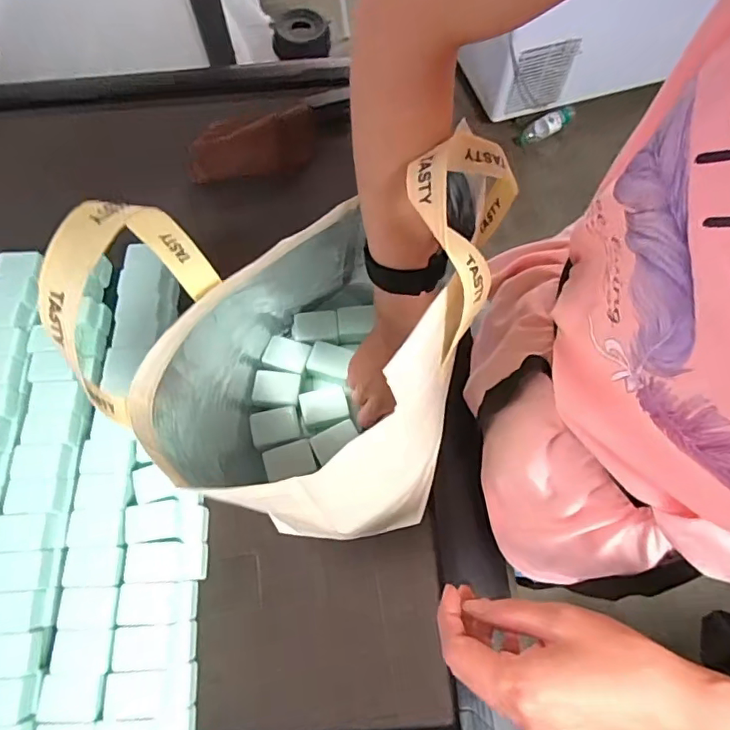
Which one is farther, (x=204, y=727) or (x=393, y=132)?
(x=204, y=727)

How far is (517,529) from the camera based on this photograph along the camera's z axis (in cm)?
46.4

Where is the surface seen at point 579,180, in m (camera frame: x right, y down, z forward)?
(0.711, -0.619, 1.747)

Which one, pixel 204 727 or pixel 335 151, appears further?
pixel 335 151

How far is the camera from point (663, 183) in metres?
0.19

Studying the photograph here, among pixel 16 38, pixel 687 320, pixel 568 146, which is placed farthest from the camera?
pixel 568 146

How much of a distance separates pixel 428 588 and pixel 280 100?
2.330 ft

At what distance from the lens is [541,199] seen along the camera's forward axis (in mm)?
1789

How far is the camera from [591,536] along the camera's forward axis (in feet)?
1.26

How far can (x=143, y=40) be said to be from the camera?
1.50m

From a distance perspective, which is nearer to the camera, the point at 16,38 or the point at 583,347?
the point at 583,347

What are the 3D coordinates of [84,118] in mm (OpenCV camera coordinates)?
(-443, -388, 794)

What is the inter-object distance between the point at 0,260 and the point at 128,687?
505 mm

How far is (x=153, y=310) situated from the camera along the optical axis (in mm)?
598

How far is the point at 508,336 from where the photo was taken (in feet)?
1.39

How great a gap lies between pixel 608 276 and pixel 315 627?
0.43 metres

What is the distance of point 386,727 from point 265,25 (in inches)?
71.04

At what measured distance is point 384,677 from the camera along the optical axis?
0.49 m

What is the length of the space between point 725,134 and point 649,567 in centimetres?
31.8

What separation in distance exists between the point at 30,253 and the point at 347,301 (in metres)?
0.40

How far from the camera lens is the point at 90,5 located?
53.50 inches

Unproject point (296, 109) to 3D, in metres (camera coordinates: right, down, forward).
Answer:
(-0.100, -0.366, 0.732)

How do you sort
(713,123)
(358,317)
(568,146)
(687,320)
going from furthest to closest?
1. (568,146)
2. (358,317)
3. (687,320)
4. (713,123)
